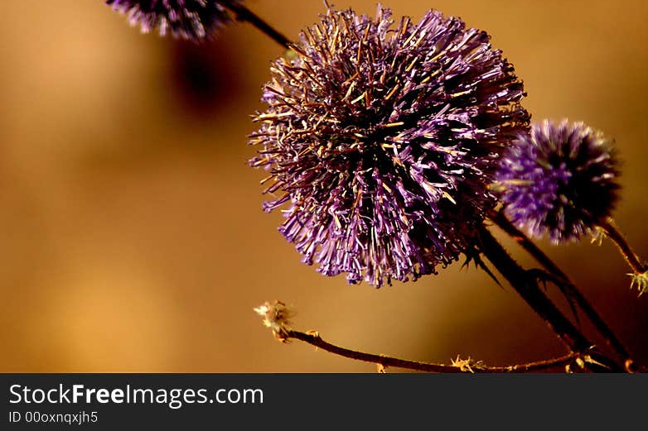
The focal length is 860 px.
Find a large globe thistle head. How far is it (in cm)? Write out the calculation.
Position in the image: (386, 141)
Opposite edges: (324, 273), (443, 17)
Size in the image = sqrt((443 - 324)**2 + (273 - 17)**2) = 282 px
Real size ~ 4.4 cm
Distance = focal length * real size / size in the image = 860 * 4.4 / 282 = 13.4 cm
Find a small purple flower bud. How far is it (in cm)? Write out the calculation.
Position in the image: (558, 181)
Opposite edges: (505, 208), (615, 153)
Size in the image = sqrt((615 - 505)**2 + (208 - 153)**2) = 123 px
Real size ~ 2.1 cm
Distance = focal length * real size / size in the image = 860 * 2.1 / 123 = 14.7 cm
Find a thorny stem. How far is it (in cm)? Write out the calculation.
Position in the image: (423, 365)
Opposite edges: (286, 337), (579, 360)
Size in the image = sqrt((579 - 286)**2 + (360 - 337)**2) = 294 px
Real size ~ 4.4 cm
Distance = focal length * real size / size in the image = 860 * 4.4 / 294 = 12.9 cm
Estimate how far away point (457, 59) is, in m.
0.13
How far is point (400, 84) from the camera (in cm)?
13.5
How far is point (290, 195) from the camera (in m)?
0.14
